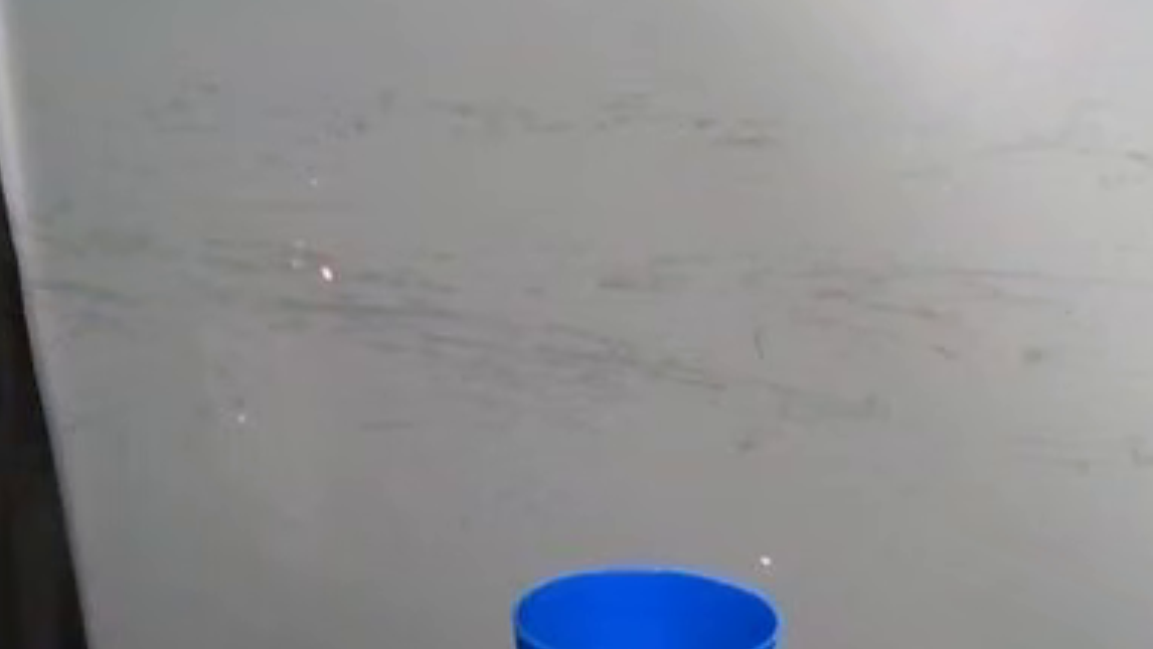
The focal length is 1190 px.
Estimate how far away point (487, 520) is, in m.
0.790
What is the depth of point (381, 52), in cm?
73.7
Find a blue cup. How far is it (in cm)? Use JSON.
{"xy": [590, 623], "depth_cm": 31.1}
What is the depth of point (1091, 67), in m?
0.548
